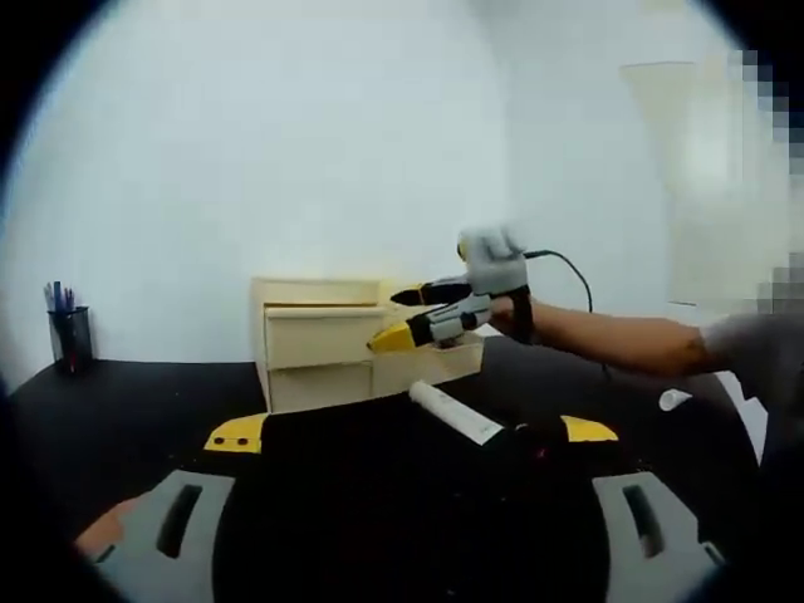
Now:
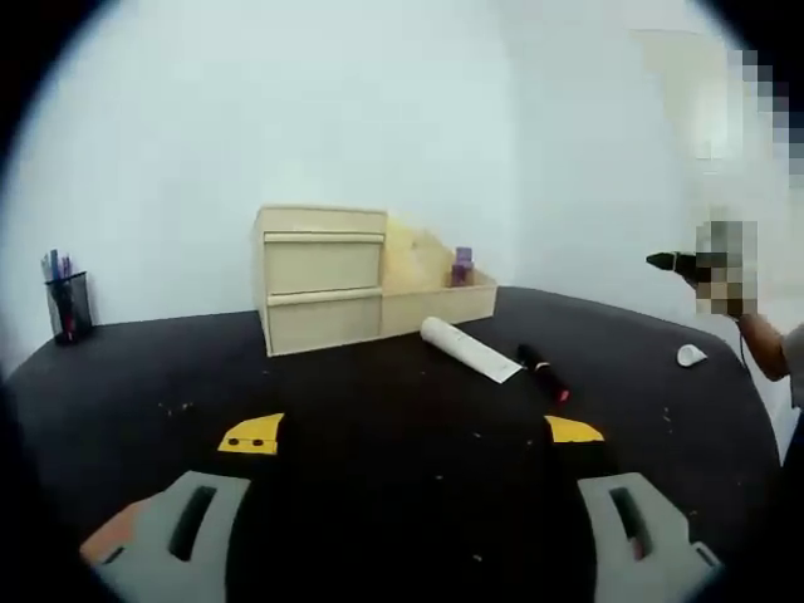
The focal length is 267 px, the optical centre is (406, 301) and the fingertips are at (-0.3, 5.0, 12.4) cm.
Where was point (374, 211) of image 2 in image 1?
[367, 284]
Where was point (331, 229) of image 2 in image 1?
[326, 302]
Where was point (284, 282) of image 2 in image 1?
[283, 350]
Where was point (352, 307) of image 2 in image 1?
[345, 371]
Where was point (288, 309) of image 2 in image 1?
[286, 373]
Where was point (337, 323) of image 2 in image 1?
[331, 385]
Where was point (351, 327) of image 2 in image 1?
[344, 389]
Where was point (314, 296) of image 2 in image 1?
[311, 363]
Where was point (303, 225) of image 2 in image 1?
[298, 298]
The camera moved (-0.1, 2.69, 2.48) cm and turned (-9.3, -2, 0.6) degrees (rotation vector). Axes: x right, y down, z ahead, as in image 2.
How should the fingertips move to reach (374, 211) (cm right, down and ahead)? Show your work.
In image 1: (367, 284)
Lens distortion: too large to triangulate
Estimated depth ~ 27.2 cm
Right of the camera ~ -3.3 cm
Down from the camera ~ -9.6 cm
From the fingertips = (right, down, depth) - fingertips = (-3.3, -9.6, 27.2) - (-0.3, 5.0, 12.4) = (-3.0, -14.6, 14.8) cm
Between the fingers? no
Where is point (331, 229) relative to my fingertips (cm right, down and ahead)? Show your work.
In image 1: (326, 302)
Lens distortion: too large to triangulate
Estimated depth ~ 24.9 cm
Right of the camera ~ -7.4 cm
Down from the camera ~ -7.2 cm
From the fingertips = (right, down, depth) - fingertips = (-7.4, -7.2, 24.9) - (-0.3, 5.0, 12.4) = (-7.1, -12.2, 12.5) cm
Between the fingers? no
